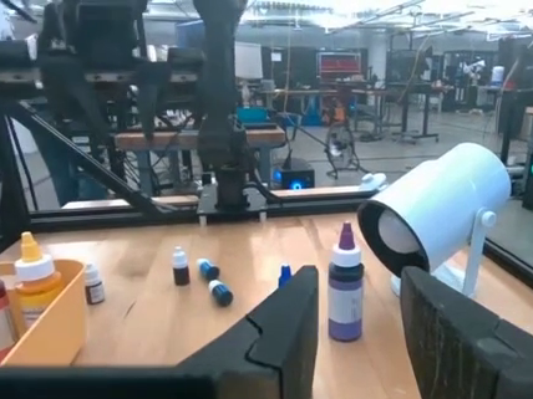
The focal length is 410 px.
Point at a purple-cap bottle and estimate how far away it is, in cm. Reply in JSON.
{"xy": [346, 269], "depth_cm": 37.8}
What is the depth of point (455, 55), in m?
4.052
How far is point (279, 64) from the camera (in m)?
3.827
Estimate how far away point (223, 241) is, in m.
0.636
